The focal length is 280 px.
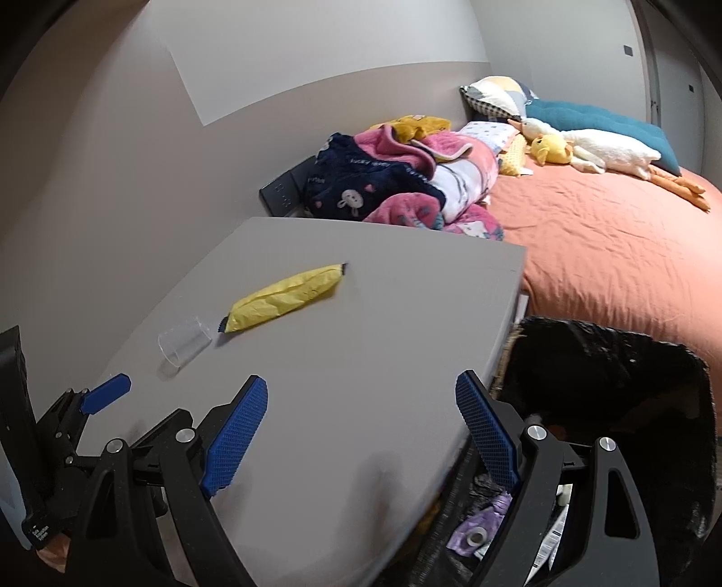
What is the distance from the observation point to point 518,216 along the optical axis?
2.335ft

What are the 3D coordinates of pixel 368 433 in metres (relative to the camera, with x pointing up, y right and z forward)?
(-0.086, 0.005, 0.169)

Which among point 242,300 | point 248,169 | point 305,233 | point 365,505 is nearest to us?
point 365,505

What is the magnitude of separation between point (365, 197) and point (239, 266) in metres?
0.257

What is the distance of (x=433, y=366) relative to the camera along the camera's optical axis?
0.189m

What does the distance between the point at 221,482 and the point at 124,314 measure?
0.473 metres

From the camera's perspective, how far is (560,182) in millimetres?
788

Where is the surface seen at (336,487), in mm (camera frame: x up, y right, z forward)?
(-117, -16, 148)

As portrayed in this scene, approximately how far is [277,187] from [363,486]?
0.568m

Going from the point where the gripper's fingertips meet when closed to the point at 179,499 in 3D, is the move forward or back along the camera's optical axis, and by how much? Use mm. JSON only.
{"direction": "back", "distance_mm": 86}

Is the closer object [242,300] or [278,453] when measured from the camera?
[278,453]

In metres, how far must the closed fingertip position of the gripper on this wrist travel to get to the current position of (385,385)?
0.067

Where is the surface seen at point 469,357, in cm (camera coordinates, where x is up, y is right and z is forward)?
(-3.9, 7.7, 18.5)

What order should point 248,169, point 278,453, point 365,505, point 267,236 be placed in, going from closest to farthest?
point 365,505 → point 278,453 → point 267,236 → point 248,169

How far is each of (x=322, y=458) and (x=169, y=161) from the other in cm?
50.0

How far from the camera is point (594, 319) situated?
0.486 metres

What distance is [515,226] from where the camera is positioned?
680 mm

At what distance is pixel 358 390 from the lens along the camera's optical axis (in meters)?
0.194

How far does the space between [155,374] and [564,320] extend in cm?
51.5

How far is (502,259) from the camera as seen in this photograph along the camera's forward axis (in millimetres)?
238

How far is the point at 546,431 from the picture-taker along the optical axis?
6.8 cm

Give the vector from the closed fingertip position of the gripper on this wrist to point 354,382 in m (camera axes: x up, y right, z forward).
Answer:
(-0.022, -0.007, 0.070)

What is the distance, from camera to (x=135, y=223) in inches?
13.15

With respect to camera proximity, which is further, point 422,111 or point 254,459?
point 422,111

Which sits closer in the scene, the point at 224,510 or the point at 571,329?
the point at 224,510

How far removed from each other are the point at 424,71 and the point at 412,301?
1191 mm

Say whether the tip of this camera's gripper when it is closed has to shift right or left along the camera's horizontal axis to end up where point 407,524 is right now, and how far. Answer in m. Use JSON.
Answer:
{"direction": "right", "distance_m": 0.025}
